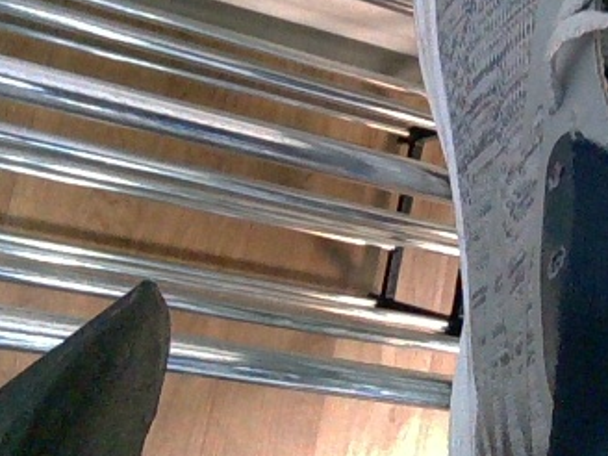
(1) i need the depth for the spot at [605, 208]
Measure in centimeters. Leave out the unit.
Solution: 9.4
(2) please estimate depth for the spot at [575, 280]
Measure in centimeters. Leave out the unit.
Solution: 9.4
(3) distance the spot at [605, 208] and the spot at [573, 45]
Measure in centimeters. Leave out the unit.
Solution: 2.8
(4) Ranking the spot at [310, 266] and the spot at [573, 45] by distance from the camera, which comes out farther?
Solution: spot at [310, 266]
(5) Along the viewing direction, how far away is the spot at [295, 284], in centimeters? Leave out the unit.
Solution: 69.6
